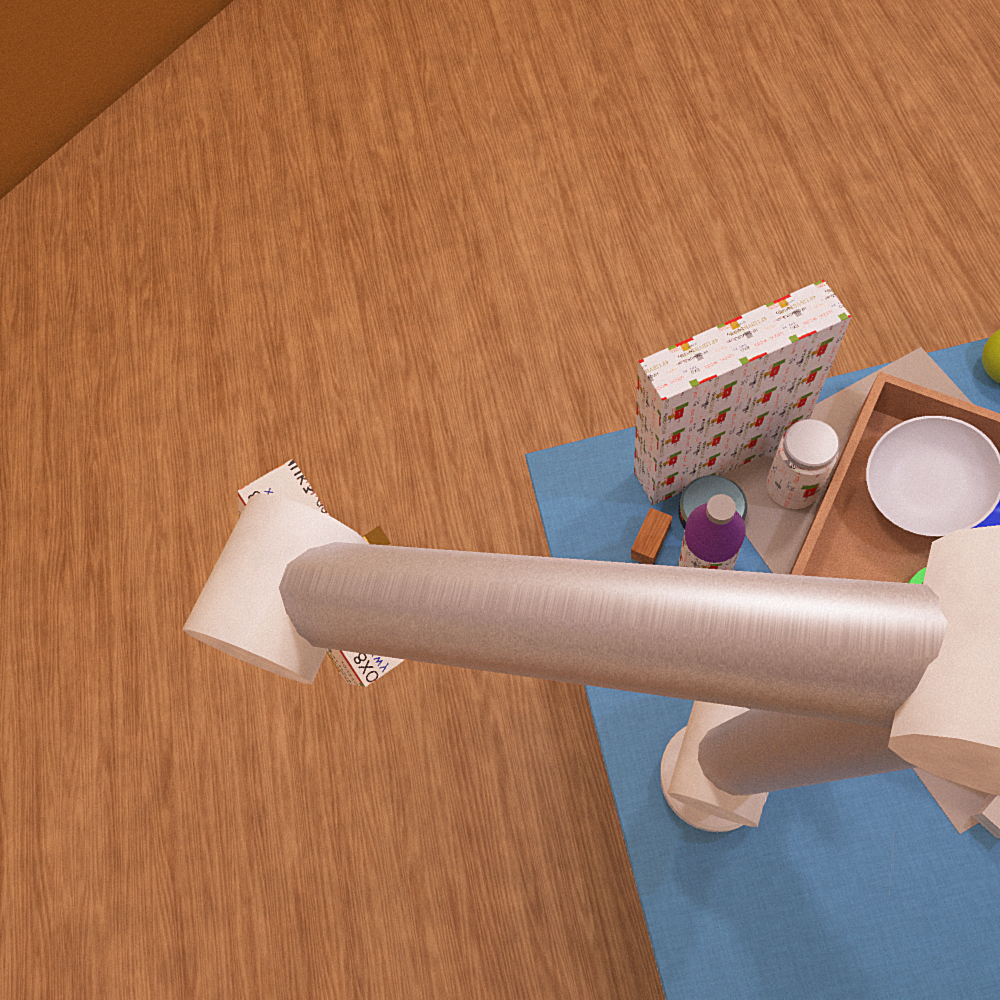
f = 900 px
Comparing the block at pixel x=651, y=537 with the box at pixel x=733, y=389, the nearer to the camera is the box.
As far as I can tell, the point at x=652, y=473 is 111.8 cm from the camera.
A straight line from the block at pixel x=651, y=537 to the bowl at pixel x=934, y=475 would be 35.7 cm long.
The distance from the camera to the jar at pixel x=802, y=463 is 105.5 cm.
The point at x=944, y=549 lies at roughly 43.0 cm from the camera.
In terms of distance to the camera, between the bowl at pixel x=934, y=475 and the point at x=993, y=214 the larger belongs to the point at x=993, y=214.
The point at x=877, y=461 sits 112.3 cm from the camera.
